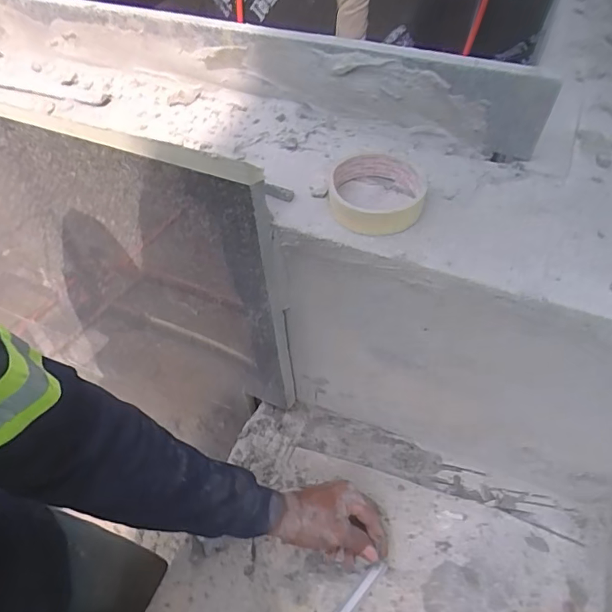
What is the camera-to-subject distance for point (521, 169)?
422 mm

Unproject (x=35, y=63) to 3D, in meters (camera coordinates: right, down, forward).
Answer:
(-0.364, -0.326, 0.593)

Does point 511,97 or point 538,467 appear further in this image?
point 538,467

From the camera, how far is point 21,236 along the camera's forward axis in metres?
0.57

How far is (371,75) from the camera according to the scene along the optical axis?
434 millimetres

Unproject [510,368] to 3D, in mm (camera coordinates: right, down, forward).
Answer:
(183, 56, 395)

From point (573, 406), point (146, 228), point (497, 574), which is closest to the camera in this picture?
point (573, 406)

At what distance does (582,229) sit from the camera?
372 mm

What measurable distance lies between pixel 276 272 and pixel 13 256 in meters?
0.44

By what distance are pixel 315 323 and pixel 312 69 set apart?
0.26m

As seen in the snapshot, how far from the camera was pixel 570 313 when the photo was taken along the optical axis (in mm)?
323

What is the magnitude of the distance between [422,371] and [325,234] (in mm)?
186

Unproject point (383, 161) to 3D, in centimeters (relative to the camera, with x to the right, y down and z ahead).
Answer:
(7.1, -13.3, 40.7)

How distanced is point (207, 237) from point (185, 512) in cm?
25.9

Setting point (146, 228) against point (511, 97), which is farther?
point (146, 228)

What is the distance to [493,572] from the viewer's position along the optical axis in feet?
1.66

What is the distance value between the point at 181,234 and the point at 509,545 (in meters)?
0.51

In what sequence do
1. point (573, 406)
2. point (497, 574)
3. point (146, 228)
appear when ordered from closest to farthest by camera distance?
point (573, 406)
point (146, 228)
point (497, 574)

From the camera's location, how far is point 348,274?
39.4 centimetres

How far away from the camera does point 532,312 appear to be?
1.105 ft

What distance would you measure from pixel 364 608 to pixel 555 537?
24.1 cm

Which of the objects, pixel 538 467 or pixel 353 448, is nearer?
pixel 538 467

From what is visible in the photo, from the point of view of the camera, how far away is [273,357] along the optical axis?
1.741 ft
